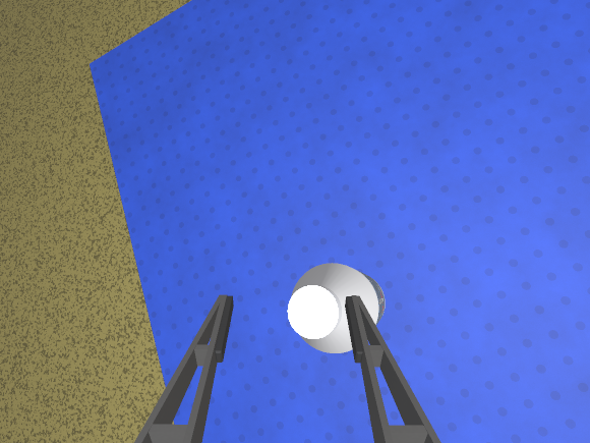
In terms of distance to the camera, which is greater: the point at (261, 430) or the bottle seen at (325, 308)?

point at (261, 430)

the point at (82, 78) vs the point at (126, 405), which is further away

point at (82, 78)

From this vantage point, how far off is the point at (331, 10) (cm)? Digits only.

47.8

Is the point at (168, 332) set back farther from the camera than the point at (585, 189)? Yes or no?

Yes

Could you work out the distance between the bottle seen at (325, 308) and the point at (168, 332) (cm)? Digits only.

32.5

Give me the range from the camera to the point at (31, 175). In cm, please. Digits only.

183.5

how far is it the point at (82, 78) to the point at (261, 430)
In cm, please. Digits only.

206.5

